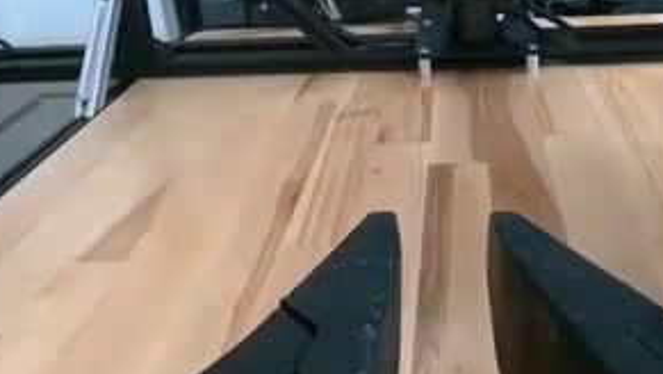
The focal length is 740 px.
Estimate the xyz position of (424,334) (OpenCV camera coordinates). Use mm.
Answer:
(48, 73, 380)

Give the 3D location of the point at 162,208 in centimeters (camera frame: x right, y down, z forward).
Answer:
(-11.6, 1.4, 52.6)

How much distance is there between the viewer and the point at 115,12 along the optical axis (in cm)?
75.5

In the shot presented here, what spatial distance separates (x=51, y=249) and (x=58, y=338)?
0.329 ft

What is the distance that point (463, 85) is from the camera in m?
0.698

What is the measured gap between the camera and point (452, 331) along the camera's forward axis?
0.379 m

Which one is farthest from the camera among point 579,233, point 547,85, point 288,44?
point 288,44

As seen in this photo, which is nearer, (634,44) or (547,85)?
(547,85)

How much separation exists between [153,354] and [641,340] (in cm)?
34.8

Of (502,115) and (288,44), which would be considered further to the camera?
(288,44)

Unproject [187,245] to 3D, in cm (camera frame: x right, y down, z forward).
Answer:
(-9.0, 3.5, 47.8)

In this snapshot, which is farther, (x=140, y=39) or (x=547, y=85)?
(x=140, y=39)

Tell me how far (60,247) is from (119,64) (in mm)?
344

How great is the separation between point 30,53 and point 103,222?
407 mm

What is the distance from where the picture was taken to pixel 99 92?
72.9 cm

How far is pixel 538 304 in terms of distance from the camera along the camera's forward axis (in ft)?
0.263

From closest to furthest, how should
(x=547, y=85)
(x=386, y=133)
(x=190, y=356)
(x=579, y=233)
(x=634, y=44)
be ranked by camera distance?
(x=190, y=356)
(x=579, y=233)
(x=386, y=133)
(x=547, y=85)
(x=634, y=44)

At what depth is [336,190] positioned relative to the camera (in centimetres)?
52.7

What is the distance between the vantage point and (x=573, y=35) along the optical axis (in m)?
0.749

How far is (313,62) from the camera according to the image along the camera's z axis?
2.529 ft

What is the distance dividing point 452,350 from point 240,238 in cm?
17.0

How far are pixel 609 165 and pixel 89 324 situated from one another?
0.359 m

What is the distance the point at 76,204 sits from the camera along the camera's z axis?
546 millimetres
